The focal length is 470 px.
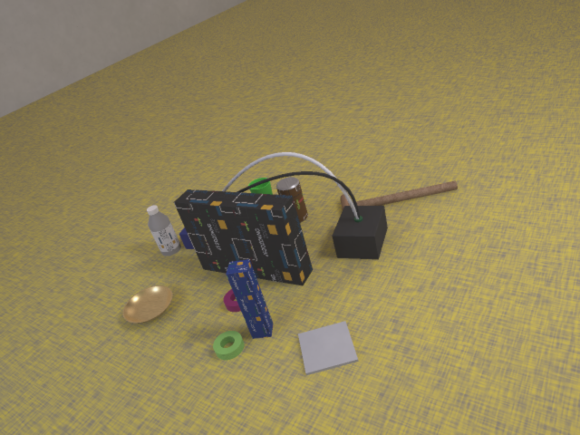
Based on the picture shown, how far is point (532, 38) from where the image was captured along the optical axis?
211.4 cm

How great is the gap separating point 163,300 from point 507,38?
6.494 ft

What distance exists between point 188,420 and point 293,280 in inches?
15.17

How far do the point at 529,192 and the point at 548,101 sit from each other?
22.48 inches

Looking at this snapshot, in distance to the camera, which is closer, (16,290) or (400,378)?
(400,378)

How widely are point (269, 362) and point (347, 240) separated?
345 mm

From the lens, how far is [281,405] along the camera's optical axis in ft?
2.814

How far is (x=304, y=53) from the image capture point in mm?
2825

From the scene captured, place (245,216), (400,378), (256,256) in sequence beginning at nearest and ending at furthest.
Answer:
(400,378) → (245,216) → (256,256)

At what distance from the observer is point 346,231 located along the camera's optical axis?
112.3 centimetres

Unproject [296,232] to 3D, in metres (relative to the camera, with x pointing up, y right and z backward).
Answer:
(-0.034, 0.015, -1.063)

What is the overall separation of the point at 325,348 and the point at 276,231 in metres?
0.272

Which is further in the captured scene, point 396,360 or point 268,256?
point 268,256

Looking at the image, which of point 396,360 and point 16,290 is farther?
point 16,290

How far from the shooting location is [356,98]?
2.023 m

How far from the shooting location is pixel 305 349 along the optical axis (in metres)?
0.944

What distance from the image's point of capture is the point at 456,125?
1598mm

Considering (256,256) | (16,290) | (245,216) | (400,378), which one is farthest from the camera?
(16,290)

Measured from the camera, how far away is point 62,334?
1176 mm

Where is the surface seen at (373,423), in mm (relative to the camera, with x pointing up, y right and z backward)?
(-347, 141, -787)

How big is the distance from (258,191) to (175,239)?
0.279 metres

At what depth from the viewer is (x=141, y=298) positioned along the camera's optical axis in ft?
3.938

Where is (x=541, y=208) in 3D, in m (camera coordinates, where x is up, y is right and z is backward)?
(0.021, 0.612, -1.136)
